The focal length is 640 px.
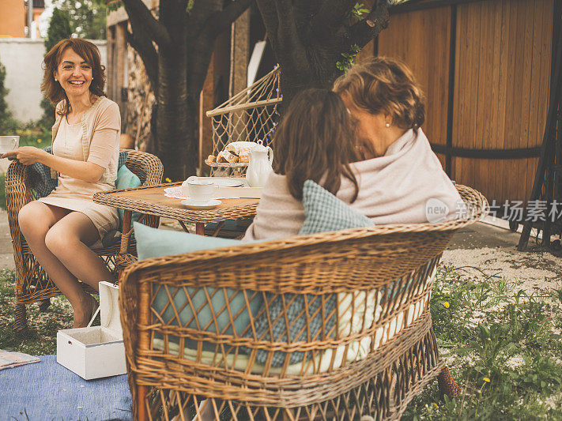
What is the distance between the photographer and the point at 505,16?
19.1ft

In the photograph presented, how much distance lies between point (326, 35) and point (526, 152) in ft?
9.13

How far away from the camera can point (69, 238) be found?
273 cm

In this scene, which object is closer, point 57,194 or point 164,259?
point 164,259

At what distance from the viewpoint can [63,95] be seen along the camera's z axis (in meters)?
3.16

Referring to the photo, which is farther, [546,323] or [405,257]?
[546,323]

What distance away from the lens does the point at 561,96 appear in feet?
14.8

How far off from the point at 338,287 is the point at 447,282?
2279mm

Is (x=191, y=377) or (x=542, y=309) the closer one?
(x=191, y=377)

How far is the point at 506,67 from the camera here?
19.2ft

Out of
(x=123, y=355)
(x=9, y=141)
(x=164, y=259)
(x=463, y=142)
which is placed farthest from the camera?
(x=463, y=142)

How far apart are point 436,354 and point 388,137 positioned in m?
0.77

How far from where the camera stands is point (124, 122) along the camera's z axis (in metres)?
11.1

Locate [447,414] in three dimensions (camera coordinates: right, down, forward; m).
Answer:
(0.56, 0.68, 2.15)

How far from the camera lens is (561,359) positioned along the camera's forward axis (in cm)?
261

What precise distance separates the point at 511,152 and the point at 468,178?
1.94 feet

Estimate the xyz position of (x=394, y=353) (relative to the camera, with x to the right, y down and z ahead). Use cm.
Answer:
(32, 40, 180)

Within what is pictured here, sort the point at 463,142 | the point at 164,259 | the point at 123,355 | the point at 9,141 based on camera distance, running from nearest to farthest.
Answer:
the point at 164,259 < the point at 123,355 < the point at 9,141 < the point at 463,142

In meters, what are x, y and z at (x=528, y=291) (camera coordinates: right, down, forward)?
(1.37, 0.45, 3.56)

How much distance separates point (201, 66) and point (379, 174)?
3.78 m

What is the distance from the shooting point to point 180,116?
4961 millimetres

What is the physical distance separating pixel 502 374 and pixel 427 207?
1.03 meters

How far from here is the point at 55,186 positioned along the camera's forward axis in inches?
124
